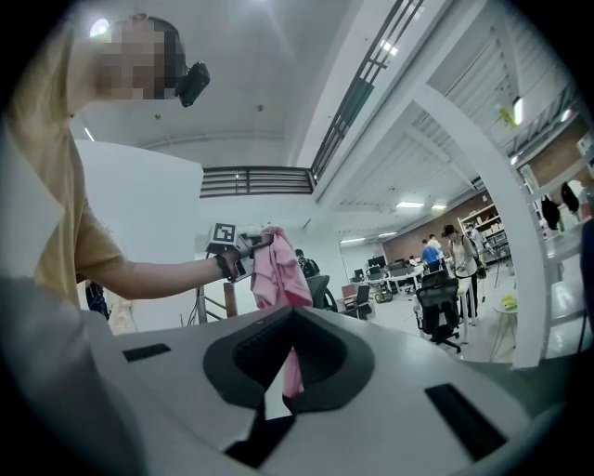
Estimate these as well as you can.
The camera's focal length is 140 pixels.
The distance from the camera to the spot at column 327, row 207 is 2.71 m.
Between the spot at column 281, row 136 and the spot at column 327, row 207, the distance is 3.88 m.
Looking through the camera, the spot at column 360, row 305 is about 2.77 m away.
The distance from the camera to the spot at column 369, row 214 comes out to 4.00 m.
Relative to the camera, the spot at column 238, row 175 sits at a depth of 2.87 m.
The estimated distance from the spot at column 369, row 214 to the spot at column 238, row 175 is 3.80 m.
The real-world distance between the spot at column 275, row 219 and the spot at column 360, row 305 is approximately 2.73 m.
